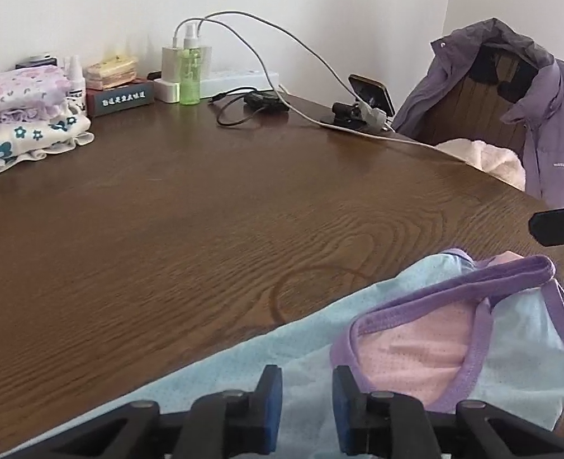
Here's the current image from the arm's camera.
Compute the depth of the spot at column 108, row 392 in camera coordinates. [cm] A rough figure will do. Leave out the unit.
17
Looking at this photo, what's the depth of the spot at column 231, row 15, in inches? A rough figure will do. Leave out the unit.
28
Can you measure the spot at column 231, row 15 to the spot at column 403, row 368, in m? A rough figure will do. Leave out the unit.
0.73
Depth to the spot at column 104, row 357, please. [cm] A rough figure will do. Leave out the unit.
19
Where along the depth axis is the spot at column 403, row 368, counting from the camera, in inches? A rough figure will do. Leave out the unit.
8
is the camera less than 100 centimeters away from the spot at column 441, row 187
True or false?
True.
